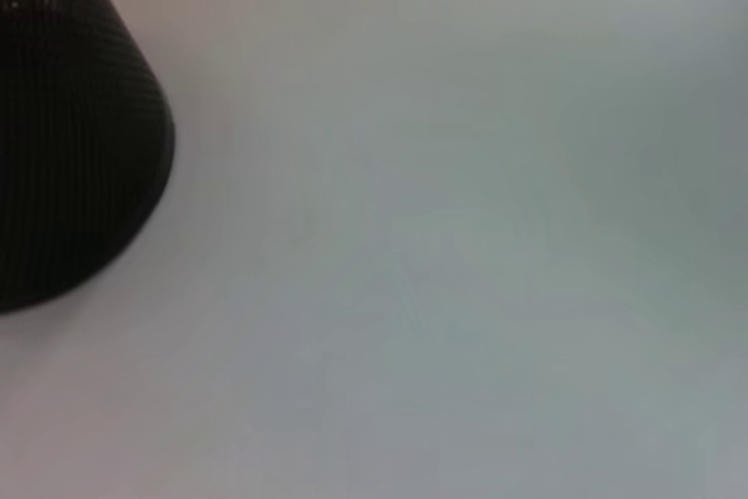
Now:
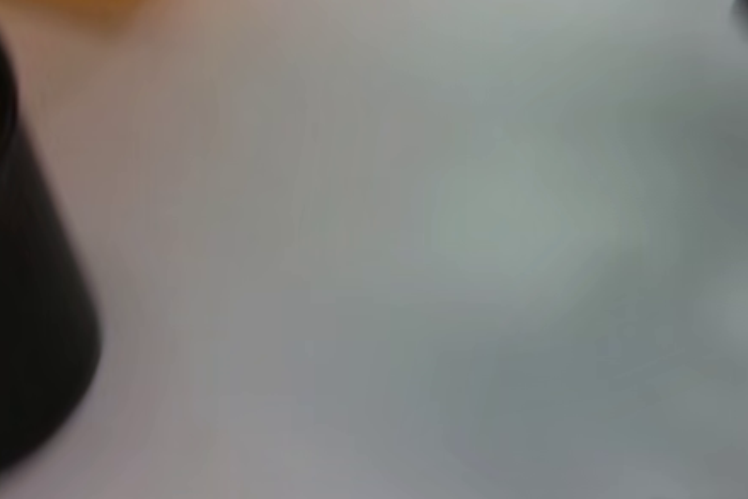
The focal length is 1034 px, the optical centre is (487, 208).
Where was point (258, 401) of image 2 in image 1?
[361, 126]
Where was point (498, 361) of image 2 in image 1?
[651, 48]
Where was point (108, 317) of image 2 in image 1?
[170, 50]
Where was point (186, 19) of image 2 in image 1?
out of view
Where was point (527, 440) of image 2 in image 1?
[700, 136]
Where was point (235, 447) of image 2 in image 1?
[342, 180]
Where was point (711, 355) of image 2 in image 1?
out of view
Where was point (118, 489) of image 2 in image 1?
[211, 241]
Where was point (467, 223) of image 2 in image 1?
out of view
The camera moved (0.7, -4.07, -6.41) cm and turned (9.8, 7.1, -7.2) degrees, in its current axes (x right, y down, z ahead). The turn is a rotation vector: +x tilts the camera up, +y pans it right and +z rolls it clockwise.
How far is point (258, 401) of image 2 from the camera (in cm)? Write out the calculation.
In image 1: (361, 126)
Lens distortion: small
With the camera's turn undone = (361, 126) rotated by (-9.8, -7.1, 7.2) degrees = (229, 279)
Shift in y = 279 - 401 = -122 px
Pixels from centre = 279 - 208 = 71 px
Depth = (focal length * move down - pixels from centre * move ahead) / shift = (1034 * (-4.07) - 71 * (-6.41)) / (-122) = (-4208.38 - (-455.11)) / (-122) = -3753.27 / (-122) = 30.8 cm
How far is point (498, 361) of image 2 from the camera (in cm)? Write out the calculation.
In image 1: (651, 48)
Lens distortion: small
With the camera's turn undone = (651, 48) rotated by (-9.8, -7.1, 7.2) degrees = (528, 240)
Shift in y = 240 - 361 = -121 px
Pixels from centre = 240 - 208 = 32 px
Depth = (focal length * move down - pixels from centre * move ahead) / shift = (1034 * (-4.07) - 32 * (-6.41)) / (-121) = (-4208.38 - (-205.12)) / (-121) = -4003.26 / (-121) = 33.1 cm
